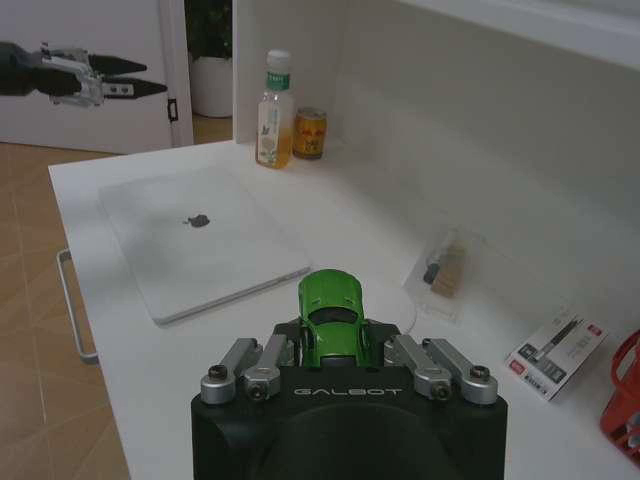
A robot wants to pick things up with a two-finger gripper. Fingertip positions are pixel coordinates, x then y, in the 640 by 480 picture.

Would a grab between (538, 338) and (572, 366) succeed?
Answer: No

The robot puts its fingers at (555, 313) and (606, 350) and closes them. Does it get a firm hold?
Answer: No

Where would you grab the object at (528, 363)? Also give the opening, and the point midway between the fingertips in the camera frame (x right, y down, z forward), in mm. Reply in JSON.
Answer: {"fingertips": [[526, 330], [586, 375]], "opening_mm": 79, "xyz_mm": [296, 135, 481]}

